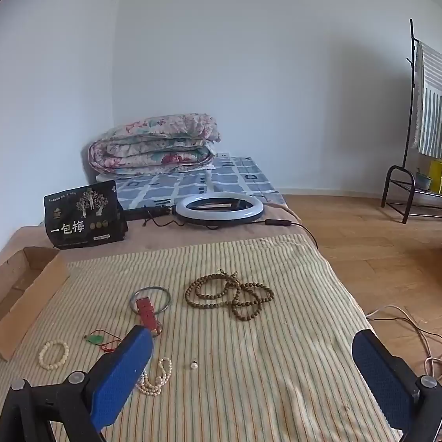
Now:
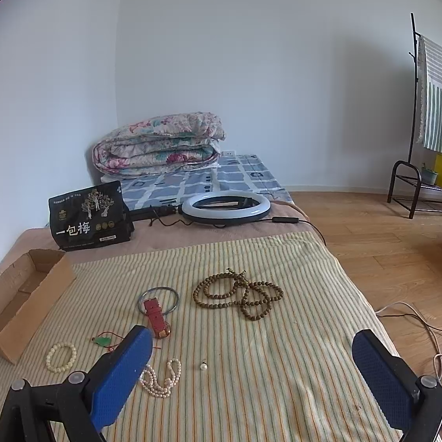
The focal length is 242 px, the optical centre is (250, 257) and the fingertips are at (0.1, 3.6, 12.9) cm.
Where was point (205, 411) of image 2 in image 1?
[196, 410]
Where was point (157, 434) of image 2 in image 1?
[147, 432]
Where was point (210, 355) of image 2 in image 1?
[201, 354]
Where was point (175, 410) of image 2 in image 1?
[166, 408]
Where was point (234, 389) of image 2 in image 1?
[224, 389]
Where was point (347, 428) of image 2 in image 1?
[336, 429]
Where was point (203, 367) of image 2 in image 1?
[194, 366]
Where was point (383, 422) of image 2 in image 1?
[377, 423]
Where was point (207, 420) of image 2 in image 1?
[198, 418]
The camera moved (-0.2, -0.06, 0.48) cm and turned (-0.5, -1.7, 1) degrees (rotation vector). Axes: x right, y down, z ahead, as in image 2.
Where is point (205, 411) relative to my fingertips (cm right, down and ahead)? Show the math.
Same point in image 1: (196, 410)
Lens distortion: too large to triangulate
Depth ≈ 22.7 cm
Right of the camera ≈ -4.9 cm
Down from the camera ≈ 17.2 cm
From the fingertips = (right, down, depth) - fingertips = (-4.9, 17.2, 22.7) - (0.1, 3.6, 12.9) = (-5.0, 13.6, 9.8) cm
If I closed now, would that point be between the fingertips? no
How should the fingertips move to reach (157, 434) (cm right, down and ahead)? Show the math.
Same point in image 1: (147, 432)
Lens distortion: too large to triangulate
Depth ≈ 19.6 cm
Right of the camera ≈ -10.1 cm
Down from the camera ≈ 19.3 cm
From the fingertips = (right, down, depth) - fingertips = (-10.1, 19.3, 19.6) - (0.1, 3.6, 12.9) = (-10.2, 15.7, 6.7) cm
If I closed now, would that point be between the fingertips? no
